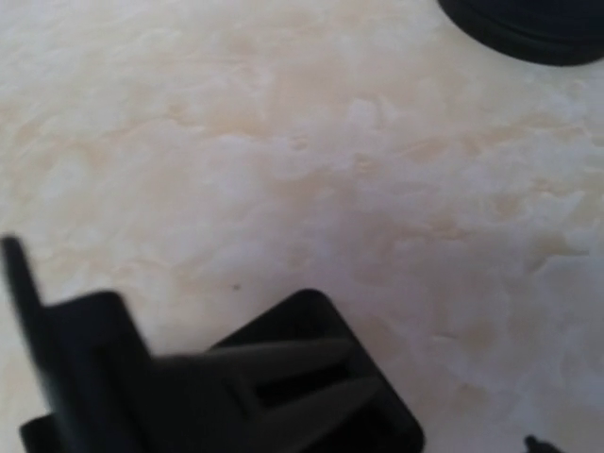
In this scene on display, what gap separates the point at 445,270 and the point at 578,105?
0.108m

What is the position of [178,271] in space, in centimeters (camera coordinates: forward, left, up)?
(18.6, 4.7, -1.7)

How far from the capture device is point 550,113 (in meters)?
0.201

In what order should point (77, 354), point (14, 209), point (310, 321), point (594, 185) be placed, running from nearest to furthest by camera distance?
point (77, 354) → point (310, 321) → point (594, 185) → point (14, 209)

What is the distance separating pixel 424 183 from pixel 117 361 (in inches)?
5.92

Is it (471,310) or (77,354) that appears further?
(471,310)

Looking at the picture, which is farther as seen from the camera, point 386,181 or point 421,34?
point 421,34

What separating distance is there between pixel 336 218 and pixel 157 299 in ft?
0.253

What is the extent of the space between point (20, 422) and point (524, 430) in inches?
7.39

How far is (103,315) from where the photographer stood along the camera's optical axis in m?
0.074

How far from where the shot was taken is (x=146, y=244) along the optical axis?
192 millimetres

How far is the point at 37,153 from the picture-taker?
0.718 ft

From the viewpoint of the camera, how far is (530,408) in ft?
0.499

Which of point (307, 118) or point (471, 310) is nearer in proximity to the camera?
point (471, 310)

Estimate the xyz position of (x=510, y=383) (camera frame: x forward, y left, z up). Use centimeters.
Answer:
(15.6, -7.5, -5.5)

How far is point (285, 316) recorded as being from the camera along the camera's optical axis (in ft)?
0.532

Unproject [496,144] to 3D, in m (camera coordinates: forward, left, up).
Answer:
(0.196, -0.086, 0.035)

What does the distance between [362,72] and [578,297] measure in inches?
5.34

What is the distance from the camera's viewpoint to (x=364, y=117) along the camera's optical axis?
8.19 inches

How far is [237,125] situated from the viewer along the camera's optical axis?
0.213 metres

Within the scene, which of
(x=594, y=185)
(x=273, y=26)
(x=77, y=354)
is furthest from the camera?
(x=273, y=26)

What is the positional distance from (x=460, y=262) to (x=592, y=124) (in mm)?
97

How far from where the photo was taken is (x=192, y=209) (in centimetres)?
19.7
